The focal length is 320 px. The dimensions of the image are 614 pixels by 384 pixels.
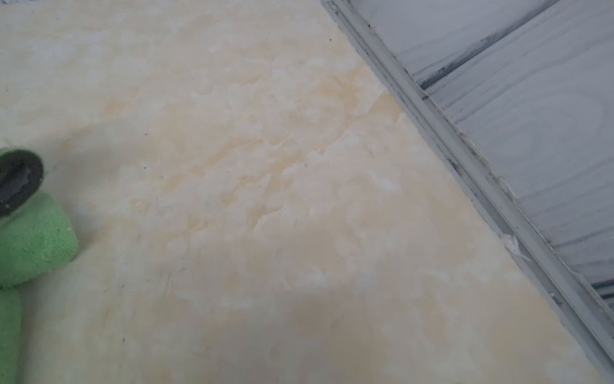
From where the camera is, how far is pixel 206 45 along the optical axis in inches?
11.65

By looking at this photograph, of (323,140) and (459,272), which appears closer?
(459,272)

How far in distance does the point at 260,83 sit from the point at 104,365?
0.216 m

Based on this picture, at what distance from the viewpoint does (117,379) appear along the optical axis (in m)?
0.149

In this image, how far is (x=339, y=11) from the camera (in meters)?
0.384

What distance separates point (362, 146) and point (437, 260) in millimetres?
92

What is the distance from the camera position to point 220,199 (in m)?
0.212

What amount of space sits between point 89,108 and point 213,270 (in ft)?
0.540

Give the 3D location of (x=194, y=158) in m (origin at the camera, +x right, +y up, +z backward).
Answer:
(-0.081, 0.022, -0.227)

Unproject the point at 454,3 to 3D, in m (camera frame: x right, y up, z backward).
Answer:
(0.130, 0.157, -0.315)

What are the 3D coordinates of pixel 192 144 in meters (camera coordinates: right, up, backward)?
(-0.085, 0.032, -0.234)

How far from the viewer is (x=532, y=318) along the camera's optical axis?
194 mm

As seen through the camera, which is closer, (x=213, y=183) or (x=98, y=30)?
(x=213, y=183)

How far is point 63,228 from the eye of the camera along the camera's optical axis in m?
0.168

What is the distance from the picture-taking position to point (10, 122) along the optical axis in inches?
8.90

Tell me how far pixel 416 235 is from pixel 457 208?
0.038 metres

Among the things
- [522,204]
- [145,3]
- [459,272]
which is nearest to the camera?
[459,272]

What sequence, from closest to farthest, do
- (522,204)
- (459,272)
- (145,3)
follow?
(459,272), (522,204), (145,3)

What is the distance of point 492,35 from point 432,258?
19.5 cm

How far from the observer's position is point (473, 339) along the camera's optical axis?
183mm

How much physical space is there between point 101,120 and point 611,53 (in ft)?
1.141

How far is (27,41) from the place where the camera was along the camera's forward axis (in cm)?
27.7

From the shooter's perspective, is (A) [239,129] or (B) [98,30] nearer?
(A) [239,129]
